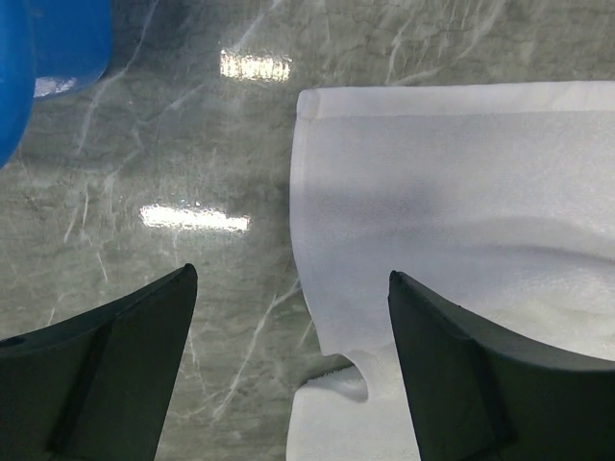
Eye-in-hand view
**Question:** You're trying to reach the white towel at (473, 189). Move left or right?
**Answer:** right

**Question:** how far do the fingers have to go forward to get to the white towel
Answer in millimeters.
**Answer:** 82mm

